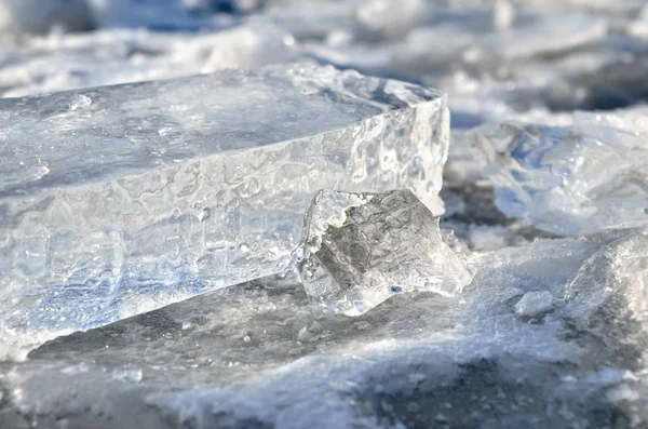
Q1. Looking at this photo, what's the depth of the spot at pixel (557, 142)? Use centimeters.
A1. Somewhere near 103.6 cm.

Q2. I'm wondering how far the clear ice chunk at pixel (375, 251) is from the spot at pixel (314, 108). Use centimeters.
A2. About 15.7 cm, straight-line.

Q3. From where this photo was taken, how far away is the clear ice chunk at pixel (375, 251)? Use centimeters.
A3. I'd say 87.6 cm.

